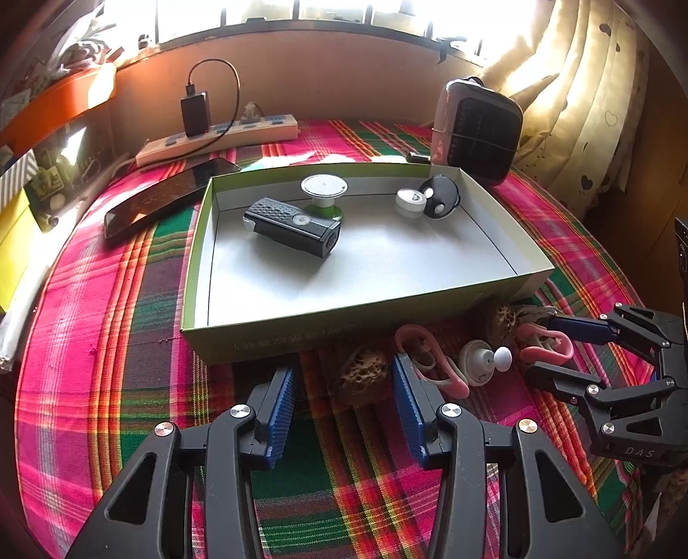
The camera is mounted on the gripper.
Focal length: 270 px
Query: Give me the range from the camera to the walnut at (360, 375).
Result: Estimated at 109 mm.
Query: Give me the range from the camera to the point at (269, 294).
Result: Estimated at 157 mm.
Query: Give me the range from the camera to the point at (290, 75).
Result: Estimated at 370 mm.
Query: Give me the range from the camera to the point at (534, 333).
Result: Estimated at 145 mm.
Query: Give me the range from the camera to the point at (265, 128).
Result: Estimated at 313 mm.
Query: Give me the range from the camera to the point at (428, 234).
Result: Estimated at 210 mm.
